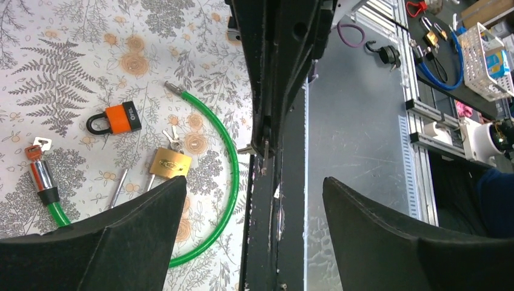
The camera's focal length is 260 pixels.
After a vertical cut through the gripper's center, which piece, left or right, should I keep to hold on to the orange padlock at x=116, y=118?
Left
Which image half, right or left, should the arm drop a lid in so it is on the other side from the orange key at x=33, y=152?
Right
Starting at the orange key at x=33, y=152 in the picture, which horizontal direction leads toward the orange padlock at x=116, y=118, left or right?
Right
